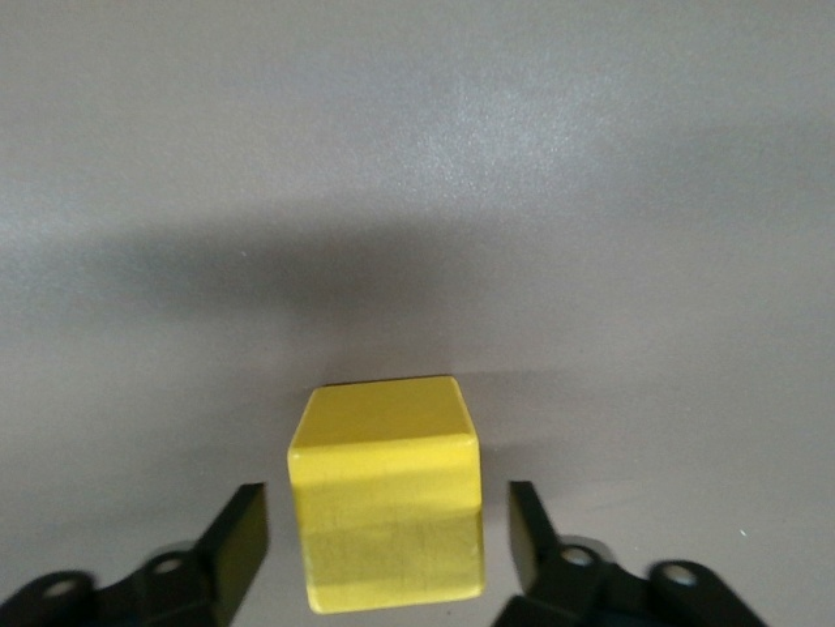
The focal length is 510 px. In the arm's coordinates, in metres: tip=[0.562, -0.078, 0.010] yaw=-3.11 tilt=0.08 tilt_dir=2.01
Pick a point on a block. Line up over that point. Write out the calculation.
Block: pixel (386, 508)
Where the gripper would land: (387, 499)
Offset right in the picture ≈ 0.001 m
Offset up in the picture ≈ 0.017 m
Picture right, in the arm's axes = (cos(yaw), sin(yaw)) = (cos(-3.11), sin(-3.11)) = (-1.000, -0.032)
Picture up, in the arm's axes = (-sin(yaw), cos(yaw)) = (0.032, -1.000)
Move = offset right × picture right + offset up × picture up = 0.001 × (-1.000, -0.032) + 0.017 × (0.032, -1.000) = (0.000, -0.017) m
Goal = tip + move = (0.562, -0.078) + (0.000, -0.017) = (0.562, -0.095) m
Distance to move = √(0.000² + (-0.017)²) = 0.017 m
Lined up before the move (within 0.02 m)? 0.017 < 0.02, so yes
